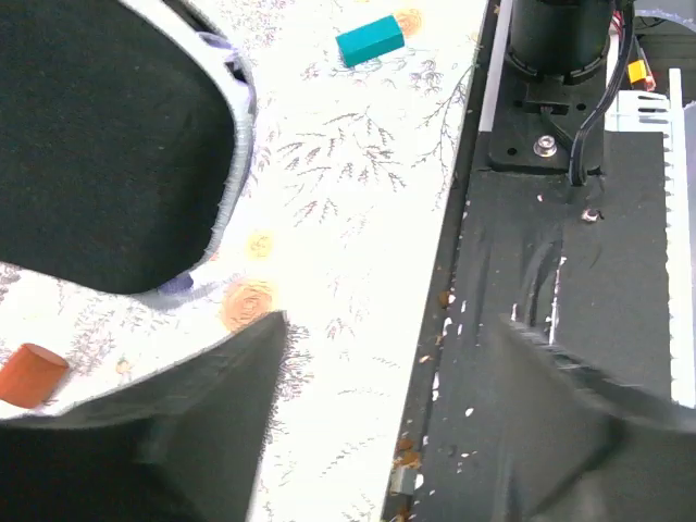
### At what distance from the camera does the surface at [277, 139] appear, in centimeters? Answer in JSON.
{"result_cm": 35.9}

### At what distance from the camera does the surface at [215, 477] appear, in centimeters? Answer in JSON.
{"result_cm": 9.1}

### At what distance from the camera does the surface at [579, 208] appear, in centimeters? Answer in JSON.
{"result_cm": 26.9}

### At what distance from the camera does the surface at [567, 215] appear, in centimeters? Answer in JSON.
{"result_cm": 27.0}

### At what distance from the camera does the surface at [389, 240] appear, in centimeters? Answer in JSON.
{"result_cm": 29.7}

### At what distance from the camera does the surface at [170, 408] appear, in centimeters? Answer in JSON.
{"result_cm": 7.7}

